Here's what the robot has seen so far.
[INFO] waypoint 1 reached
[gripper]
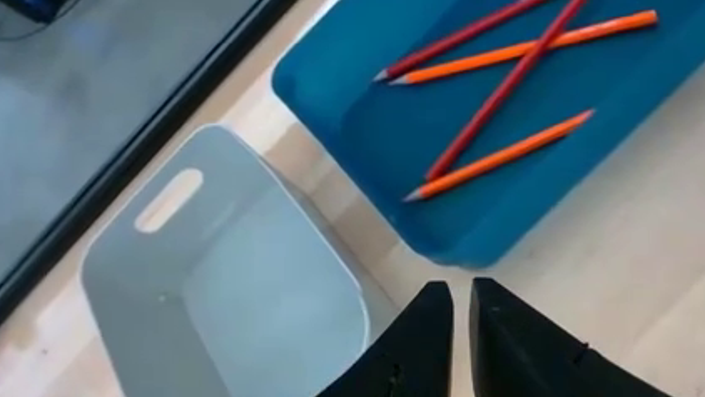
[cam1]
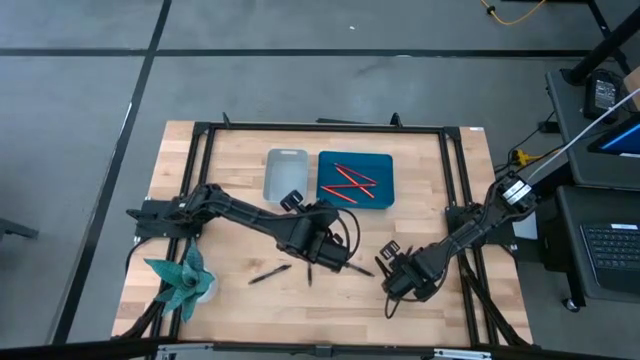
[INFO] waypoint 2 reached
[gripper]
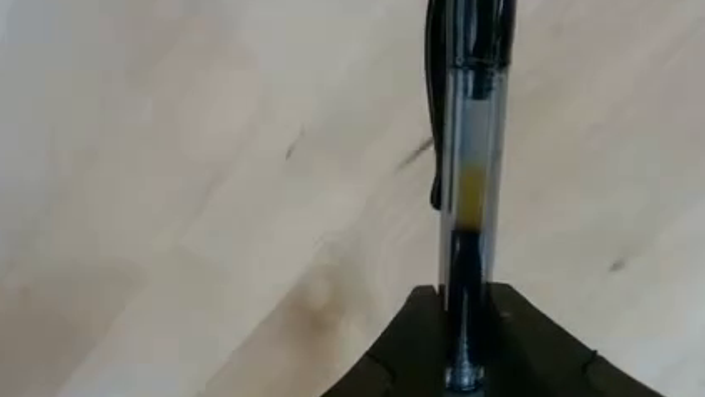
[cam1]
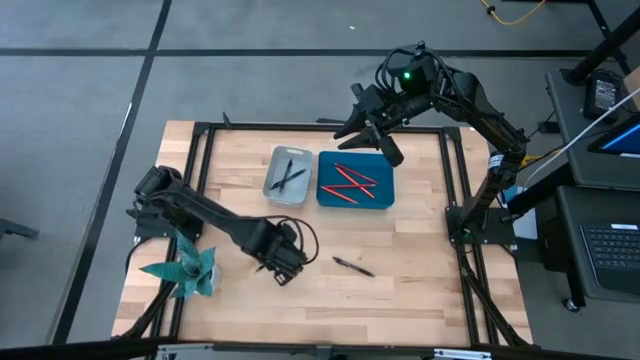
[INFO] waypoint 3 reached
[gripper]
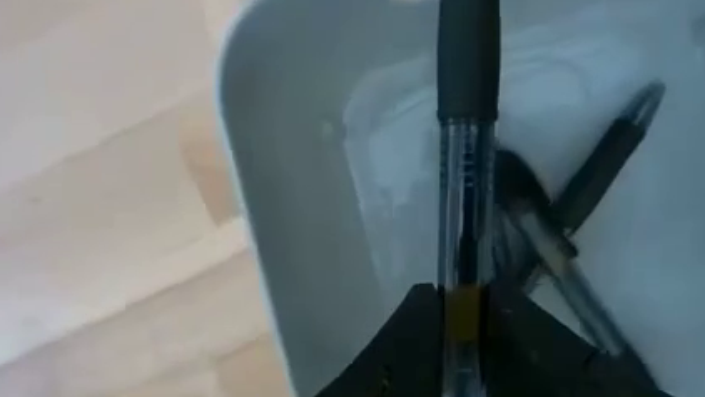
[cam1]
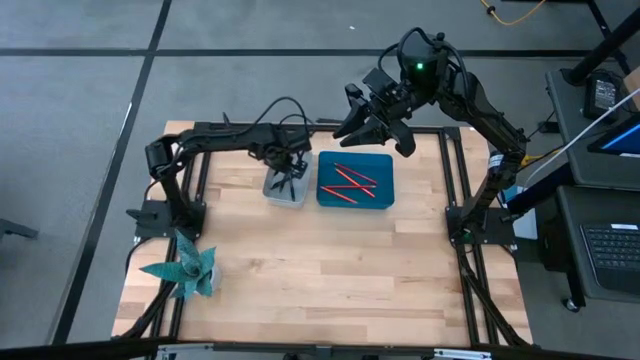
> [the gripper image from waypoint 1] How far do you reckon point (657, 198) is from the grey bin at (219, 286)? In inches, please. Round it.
Point (657, 198) and the grey bin at (219, 286) sit about 12 inches from each other.
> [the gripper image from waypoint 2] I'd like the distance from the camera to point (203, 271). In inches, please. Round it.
From the lens, point (203, 271) is about 9 inches away.
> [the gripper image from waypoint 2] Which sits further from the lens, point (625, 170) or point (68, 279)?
Checking point (68, 279) against point (625, 170), the farther from the camera turns out to be point (68, 279).
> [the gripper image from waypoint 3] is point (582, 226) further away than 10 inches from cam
No.
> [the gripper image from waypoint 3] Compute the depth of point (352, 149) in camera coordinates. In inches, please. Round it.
Seen from the camera, point (352, 149) lies at a depth of 8 inches.
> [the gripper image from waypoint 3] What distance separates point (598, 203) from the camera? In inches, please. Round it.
The estimated depth of point (598, 203) from the camera is 7 inches.
